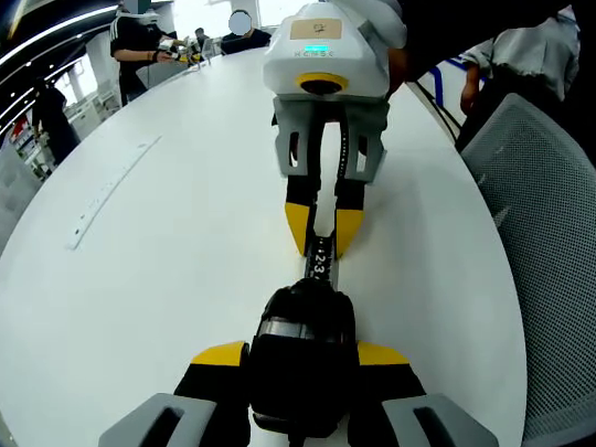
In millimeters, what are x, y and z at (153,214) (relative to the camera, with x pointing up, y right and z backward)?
(14, -183, -256)

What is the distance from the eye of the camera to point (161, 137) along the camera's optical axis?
1.353 ft

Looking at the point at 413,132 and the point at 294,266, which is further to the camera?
the point at 413,132

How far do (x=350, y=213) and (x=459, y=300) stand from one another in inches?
5.03

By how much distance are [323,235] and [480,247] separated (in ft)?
0.57

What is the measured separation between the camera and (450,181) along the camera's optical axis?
26.6 cm

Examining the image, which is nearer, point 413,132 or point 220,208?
point 220,208

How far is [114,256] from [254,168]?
21.4cm

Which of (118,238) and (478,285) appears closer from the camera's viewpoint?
(478,285)

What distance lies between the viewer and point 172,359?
5.77 inches

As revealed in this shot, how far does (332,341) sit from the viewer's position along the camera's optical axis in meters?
0.08

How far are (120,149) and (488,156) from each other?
0.73m

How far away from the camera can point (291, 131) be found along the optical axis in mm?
173

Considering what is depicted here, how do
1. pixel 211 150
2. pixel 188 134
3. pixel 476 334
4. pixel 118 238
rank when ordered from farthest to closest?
1. pixel 188 134
2. pixel 211 150
3. pixel 118 238
4. pixel 476 334

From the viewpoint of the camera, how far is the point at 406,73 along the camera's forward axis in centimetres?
13.8

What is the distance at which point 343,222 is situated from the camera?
0.18 metres

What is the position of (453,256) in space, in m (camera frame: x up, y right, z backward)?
(-0.031, 0.152, -0.192)

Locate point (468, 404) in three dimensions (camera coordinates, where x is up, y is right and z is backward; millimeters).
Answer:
(-139, 132, -102)

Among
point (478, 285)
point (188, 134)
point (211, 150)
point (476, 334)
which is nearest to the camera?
point (476, 334)

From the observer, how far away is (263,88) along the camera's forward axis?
21.52 inches

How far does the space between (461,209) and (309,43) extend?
0.820 feet

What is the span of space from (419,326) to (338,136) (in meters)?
0.29

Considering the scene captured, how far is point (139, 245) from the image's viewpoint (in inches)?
8.86
